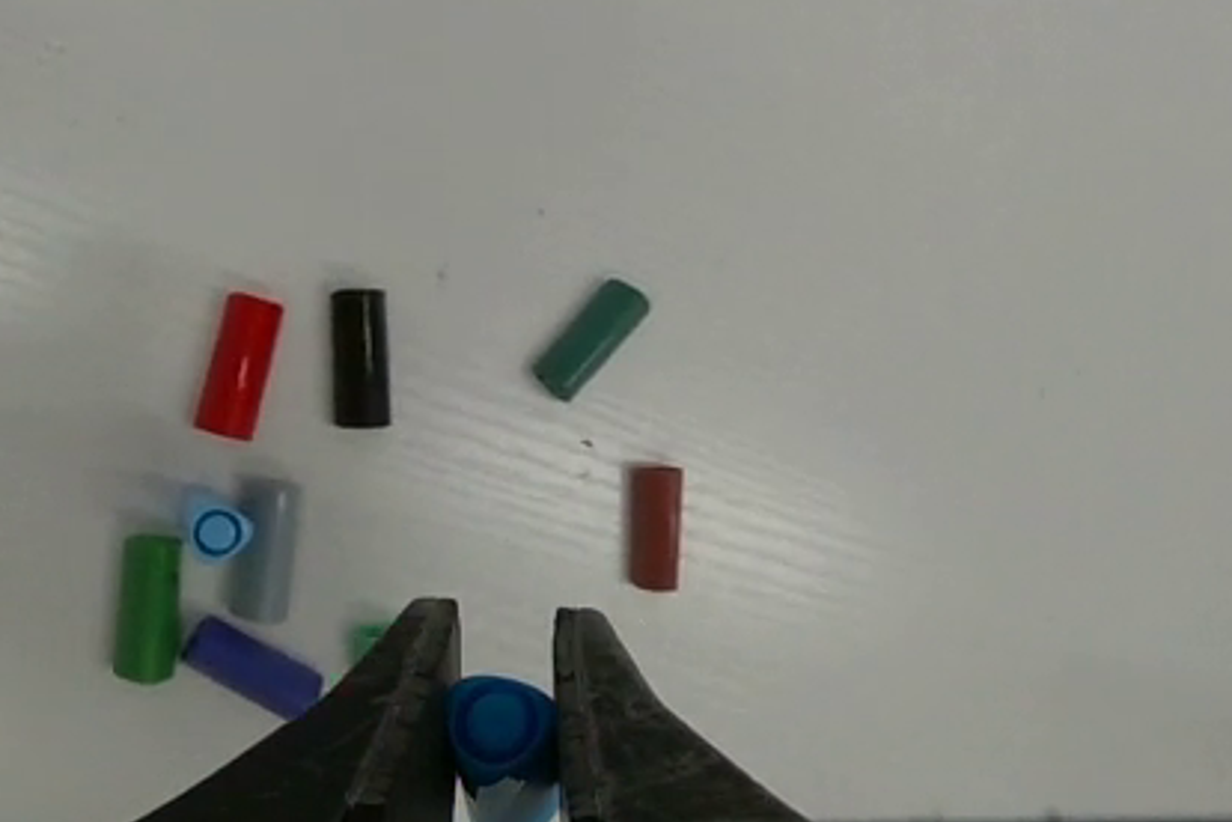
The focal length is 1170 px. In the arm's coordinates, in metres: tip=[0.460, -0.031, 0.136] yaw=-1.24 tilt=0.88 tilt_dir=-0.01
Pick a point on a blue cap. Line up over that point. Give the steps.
Blue cap: pixel (501, 728)
Going straight down, the gripper lands at: (325, 533)
Gap right in the image ≈ -0.010 m, after correcting for the viewing angle (in raw pixels, the point is right of the landing spot)
Gap up in the image ≈ -0.005 m
Image right, in the arm's axes = (cos(yaw), sin(yaw)) = (cos(-1.24), sin(-1.24)) = (0.325, -0.946)
Image up, in the arm's axes = (-sin(yaw), cos(yaw)) = (0.946, 0.325)
Move = gap right · image right + gap up · image up = -0.010 · (0.325, -0.946) + (-0.005) · (0.946, 0.325) = (-0.008, 0.008) m
New position = tip + move = (0.460, -0.031) + (-0.008, 0.008) = (0.452, -0.023) m
Length of the move = √((-0.008)² + 0.008²) = 0.011 m
Lined up before the move (within 0.02 m)? 0.011 < 0.02, so yes
